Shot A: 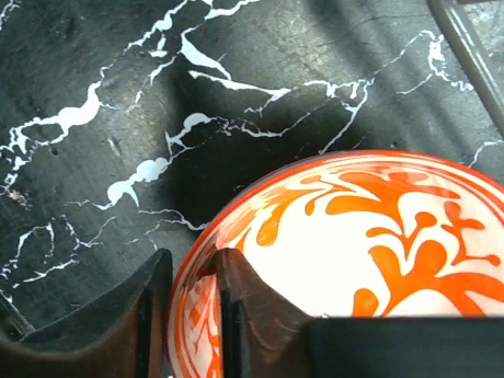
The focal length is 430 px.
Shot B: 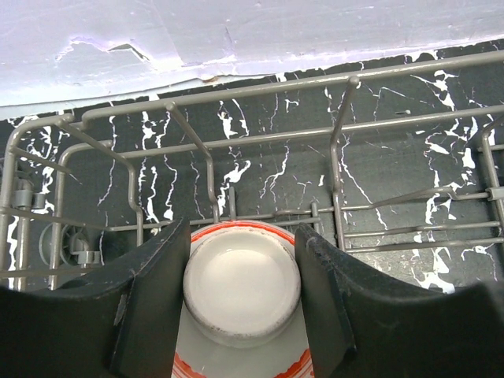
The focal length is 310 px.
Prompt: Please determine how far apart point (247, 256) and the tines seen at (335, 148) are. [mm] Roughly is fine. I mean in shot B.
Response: 125

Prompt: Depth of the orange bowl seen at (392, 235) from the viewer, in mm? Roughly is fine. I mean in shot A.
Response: 165

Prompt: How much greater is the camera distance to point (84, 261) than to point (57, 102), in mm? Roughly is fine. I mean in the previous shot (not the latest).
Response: 24

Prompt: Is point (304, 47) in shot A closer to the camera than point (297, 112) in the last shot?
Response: yes

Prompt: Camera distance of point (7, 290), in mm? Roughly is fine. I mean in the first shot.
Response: 183

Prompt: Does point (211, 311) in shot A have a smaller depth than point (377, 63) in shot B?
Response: yes

